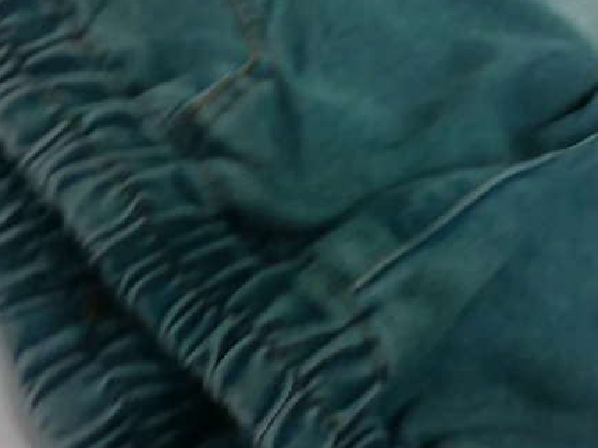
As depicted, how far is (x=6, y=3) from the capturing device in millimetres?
226

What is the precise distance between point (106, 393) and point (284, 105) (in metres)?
0.102

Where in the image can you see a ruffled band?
(132, 323)

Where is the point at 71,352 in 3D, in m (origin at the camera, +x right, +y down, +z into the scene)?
(-0.054, 0.031, 0.202)

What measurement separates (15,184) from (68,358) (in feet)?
0.158

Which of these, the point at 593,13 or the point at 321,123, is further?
the point at 593,13

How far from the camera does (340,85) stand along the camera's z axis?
0.272m

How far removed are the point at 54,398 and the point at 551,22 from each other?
0.805 feet

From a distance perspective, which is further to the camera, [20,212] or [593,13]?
[593,13]

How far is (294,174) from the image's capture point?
24.3 centimetres

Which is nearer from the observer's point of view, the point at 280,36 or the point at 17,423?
the point at 17,423

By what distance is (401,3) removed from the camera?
31.1cm

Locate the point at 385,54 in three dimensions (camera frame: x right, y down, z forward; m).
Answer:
(0.030, -0.058, 0.292)

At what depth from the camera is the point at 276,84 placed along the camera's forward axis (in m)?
0.257

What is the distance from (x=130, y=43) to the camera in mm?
242

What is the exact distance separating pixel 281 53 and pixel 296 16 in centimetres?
2.2

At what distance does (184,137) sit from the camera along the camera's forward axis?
0.232 metres

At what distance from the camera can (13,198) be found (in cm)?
21.5
